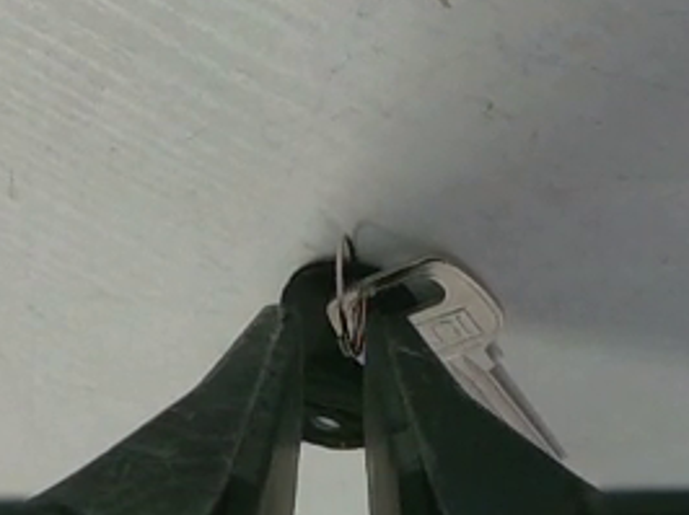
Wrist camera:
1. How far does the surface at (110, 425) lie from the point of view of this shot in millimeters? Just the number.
211
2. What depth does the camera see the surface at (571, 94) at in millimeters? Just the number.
123
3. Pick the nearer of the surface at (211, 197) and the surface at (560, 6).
surface at (560, 6)
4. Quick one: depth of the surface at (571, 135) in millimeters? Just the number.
127
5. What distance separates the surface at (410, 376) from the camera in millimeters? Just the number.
110
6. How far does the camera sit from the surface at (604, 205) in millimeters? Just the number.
134
